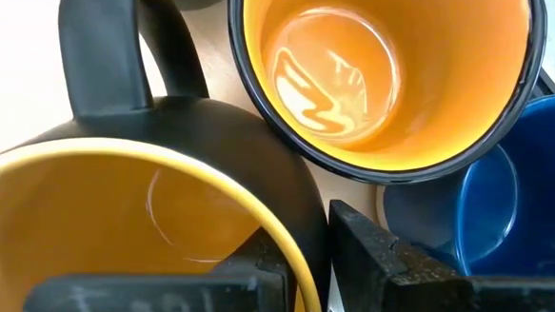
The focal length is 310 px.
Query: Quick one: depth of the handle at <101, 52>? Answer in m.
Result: 0.073 m
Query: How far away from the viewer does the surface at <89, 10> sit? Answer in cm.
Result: 7.2 cm
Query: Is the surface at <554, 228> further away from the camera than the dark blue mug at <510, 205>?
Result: no
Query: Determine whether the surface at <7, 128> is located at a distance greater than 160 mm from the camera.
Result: yes
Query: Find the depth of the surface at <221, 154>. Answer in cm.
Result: 6.8 cm
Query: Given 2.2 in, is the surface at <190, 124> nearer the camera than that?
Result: no
